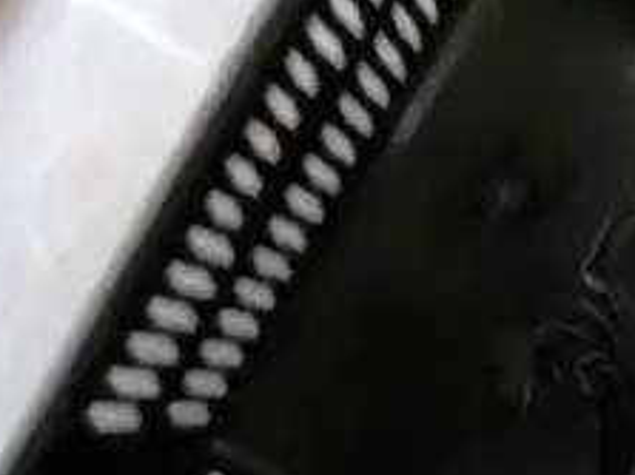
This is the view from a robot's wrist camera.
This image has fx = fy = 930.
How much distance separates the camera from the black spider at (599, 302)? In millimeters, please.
That's 185 millimeters.

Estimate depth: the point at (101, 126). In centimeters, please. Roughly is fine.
Its depth is about 22 centimeters.

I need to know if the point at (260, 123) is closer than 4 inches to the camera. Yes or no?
No.

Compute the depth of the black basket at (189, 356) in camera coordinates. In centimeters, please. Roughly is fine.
About 18 centimeters from the camera.

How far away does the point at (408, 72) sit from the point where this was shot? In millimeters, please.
Somewhere near 195 millimeters.

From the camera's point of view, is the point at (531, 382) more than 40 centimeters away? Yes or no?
No.

